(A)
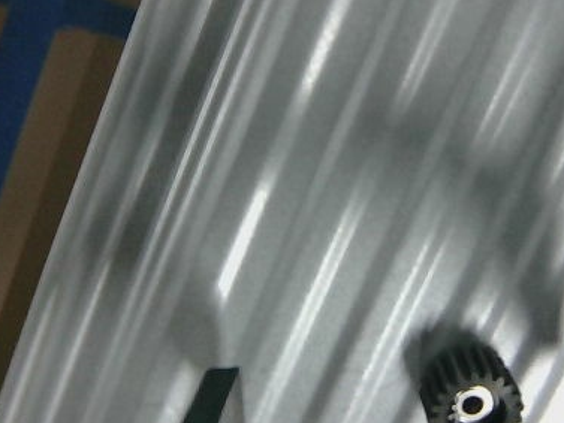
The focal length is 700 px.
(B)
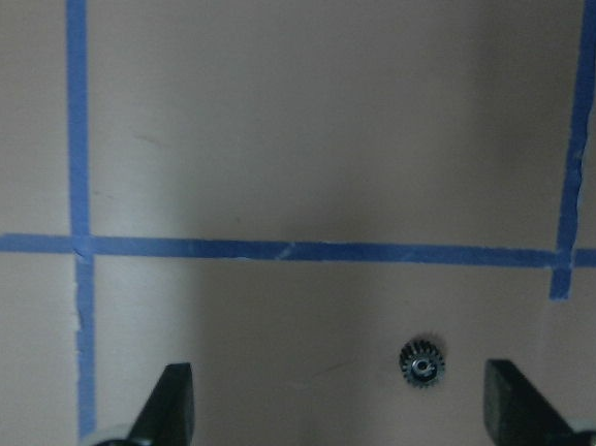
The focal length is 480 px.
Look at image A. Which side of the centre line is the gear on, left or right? right
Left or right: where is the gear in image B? right
